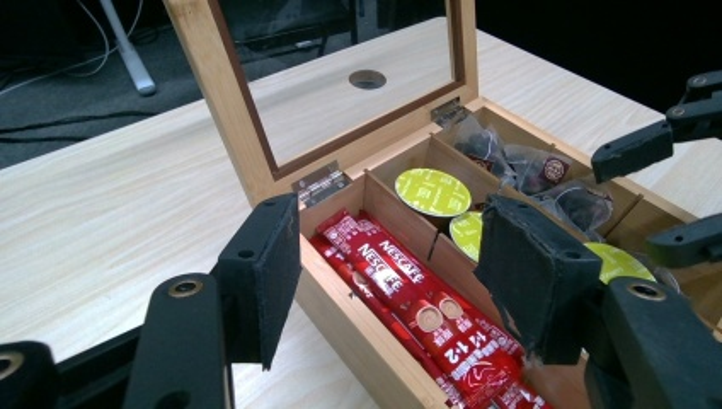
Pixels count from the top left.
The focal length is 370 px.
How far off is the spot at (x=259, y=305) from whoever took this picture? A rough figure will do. Depth: 7 centimeters.
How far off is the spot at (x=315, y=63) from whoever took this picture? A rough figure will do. Depth: 25 centimeters.
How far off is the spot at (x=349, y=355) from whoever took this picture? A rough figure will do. Depth: 23 centimeters.
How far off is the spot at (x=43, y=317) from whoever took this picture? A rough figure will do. Depth: 26 centimeters.
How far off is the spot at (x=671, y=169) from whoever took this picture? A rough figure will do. Depth: 39 centimeters.
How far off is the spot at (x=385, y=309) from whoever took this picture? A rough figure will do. Depth: 22 centimeters.
